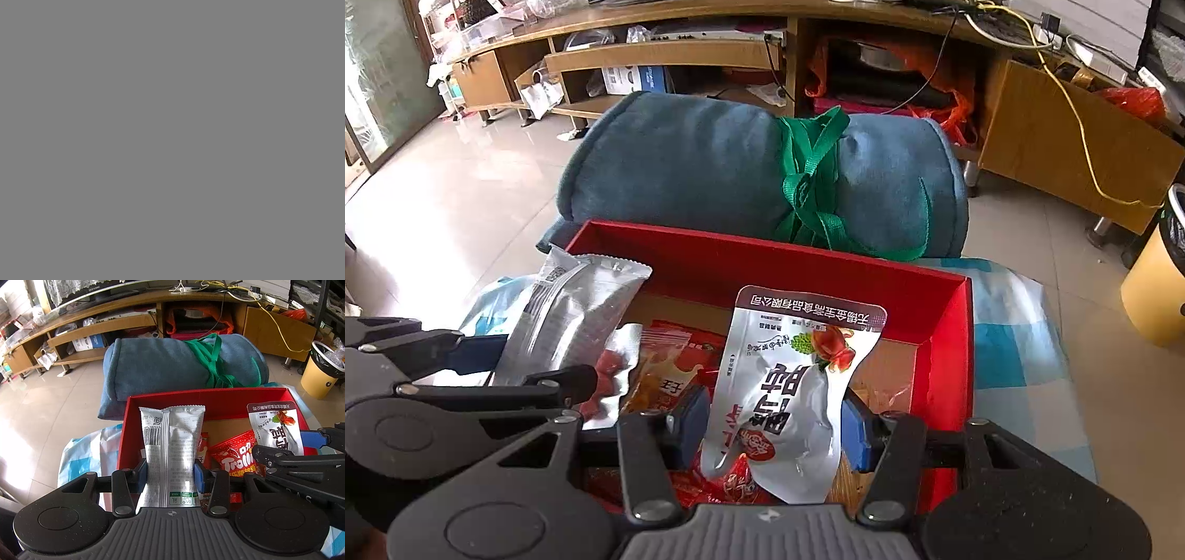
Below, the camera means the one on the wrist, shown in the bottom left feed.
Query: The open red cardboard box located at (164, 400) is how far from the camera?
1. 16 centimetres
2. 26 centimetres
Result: 2. 26 centimetres
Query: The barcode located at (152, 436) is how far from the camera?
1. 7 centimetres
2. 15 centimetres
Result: 2. 15 centimetres
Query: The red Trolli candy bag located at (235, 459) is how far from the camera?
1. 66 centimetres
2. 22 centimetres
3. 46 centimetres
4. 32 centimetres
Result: 2. 22 centimetres
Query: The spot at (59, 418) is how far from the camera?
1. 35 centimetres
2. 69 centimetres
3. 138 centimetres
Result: 2. 69 centimetres
